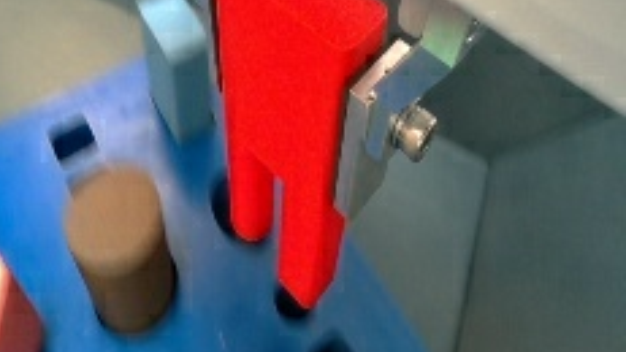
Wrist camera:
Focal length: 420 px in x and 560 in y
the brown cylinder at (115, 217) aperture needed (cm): 4
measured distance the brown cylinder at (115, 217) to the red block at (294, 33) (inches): 4
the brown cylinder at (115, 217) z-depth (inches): 7
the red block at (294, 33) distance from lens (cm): 11
